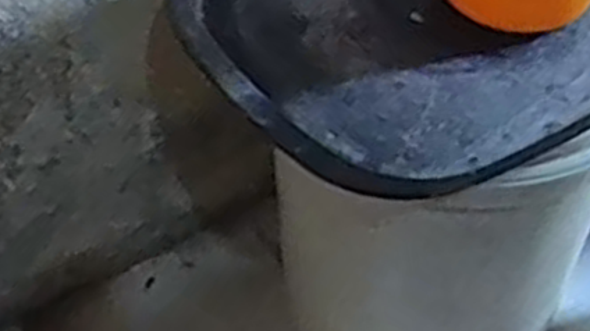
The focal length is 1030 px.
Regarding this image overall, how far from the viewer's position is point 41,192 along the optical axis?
0.868 meters

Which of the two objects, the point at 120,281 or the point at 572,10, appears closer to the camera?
the point at 572,10

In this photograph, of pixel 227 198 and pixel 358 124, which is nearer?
pixel 358 124

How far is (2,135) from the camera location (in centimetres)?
80.0

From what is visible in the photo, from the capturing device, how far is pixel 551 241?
75.8 cm

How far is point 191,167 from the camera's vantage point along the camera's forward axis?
0.985 meters

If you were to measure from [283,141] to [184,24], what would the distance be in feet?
0.374

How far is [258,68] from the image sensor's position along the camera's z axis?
665mm

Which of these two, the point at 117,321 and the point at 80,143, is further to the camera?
the point at 117,321

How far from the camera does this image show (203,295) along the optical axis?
1.012 m

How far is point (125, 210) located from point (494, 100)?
0.443m

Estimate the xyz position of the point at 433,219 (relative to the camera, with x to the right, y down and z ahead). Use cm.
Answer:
(9.8, 3.8, 73.1)

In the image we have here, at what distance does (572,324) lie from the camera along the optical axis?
1.008 metres

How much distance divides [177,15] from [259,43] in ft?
0.187

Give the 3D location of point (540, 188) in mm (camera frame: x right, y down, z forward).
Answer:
(164, 15, 683)

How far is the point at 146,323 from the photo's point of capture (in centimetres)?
100.3

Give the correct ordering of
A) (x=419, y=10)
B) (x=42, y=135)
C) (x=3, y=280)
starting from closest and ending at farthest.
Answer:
(x=419, y=10) → (x=42, y=135) → (x=3, y=280)

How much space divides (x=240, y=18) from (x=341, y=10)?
0.080 m

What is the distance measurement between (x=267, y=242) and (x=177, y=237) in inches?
3.43

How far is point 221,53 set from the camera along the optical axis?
65.6 centimetres

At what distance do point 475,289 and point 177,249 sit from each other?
0.320 meters

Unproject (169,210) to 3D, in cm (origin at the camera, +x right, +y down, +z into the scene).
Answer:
(-12.0, 4.3, 99.5)

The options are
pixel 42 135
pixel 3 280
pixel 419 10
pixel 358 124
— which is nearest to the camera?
pixel 358 124
